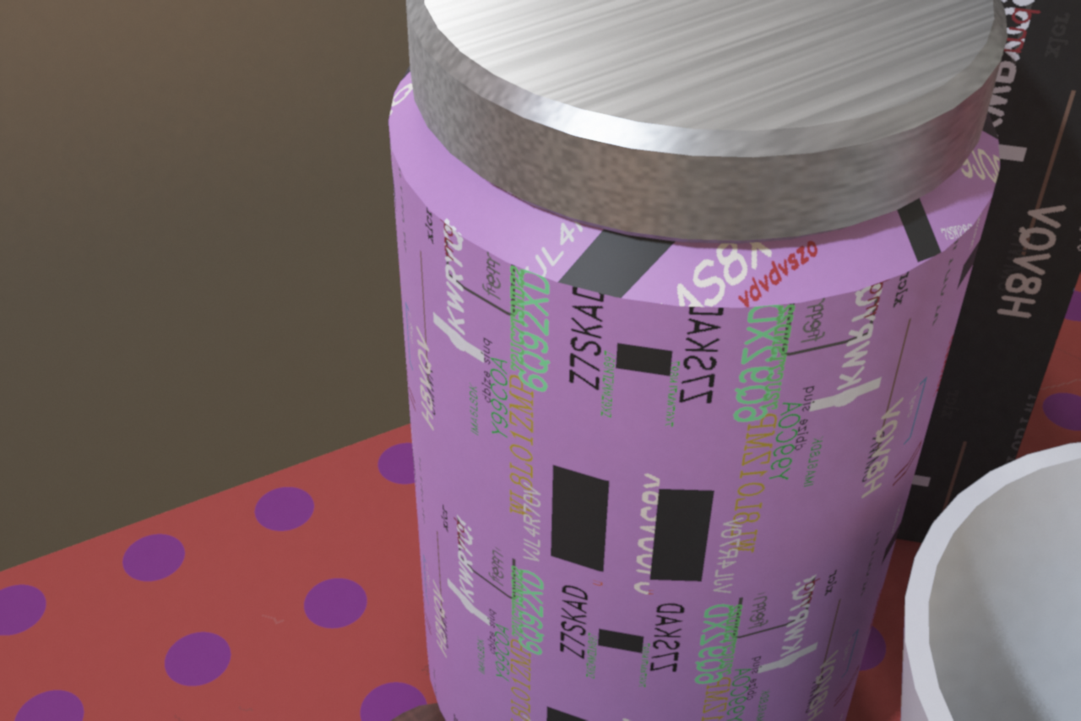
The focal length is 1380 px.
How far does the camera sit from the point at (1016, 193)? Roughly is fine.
Approx. 0.23 metres.

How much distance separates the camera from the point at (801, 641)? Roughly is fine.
Approx. 0.21 metres.

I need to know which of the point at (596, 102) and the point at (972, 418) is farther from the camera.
The point at (972, 418).

